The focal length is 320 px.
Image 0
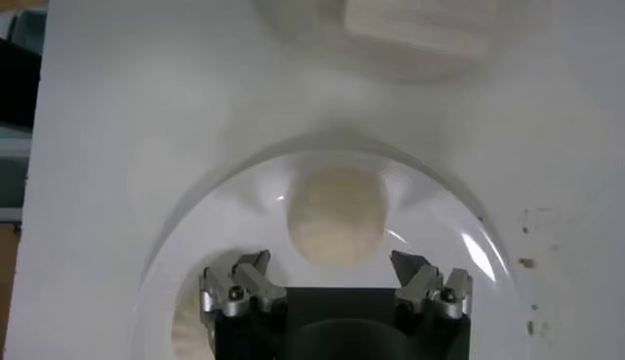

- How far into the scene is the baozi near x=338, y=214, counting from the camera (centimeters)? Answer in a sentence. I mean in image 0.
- I'd estimate 25.1 centimetres.
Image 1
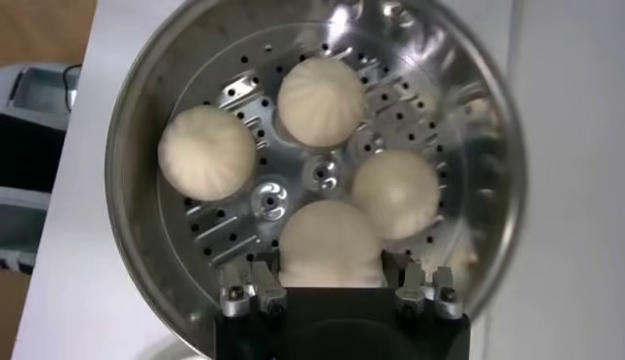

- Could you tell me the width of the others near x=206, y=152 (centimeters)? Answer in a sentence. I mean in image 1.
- That'd be about 7.1 centimetres.
